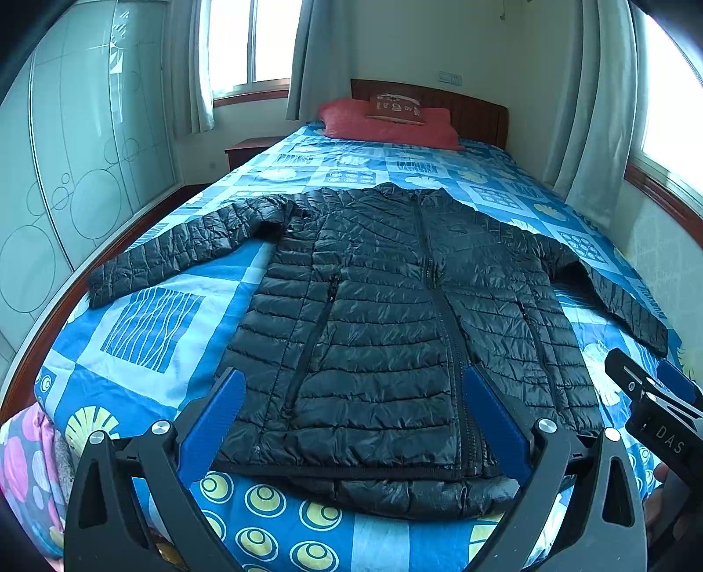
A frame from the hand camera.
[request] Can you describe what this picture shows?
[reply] A dark quilted jacket is spread out on a bed with a blue patterned cover, in a bedroom with windows and pale curtains. Red pillows lie at the head of the bed, and a pale glossy panelled surface with circle designs is on the left. Black gripper parts with blue pads reach in from the bottom of the view.
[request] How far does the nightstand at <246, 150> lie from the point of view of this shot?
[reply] 1592 mm
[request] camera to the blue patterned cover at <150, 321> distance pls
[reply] 322 mm
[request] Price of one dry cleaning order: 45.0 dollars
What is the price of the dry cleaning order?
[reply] 45.0 dollars
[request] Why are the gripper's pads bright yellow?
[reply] The gripper's pads are blue, not yellow.
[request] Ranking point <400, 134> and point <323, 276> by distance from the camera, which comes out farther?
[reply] Point <400, 134>
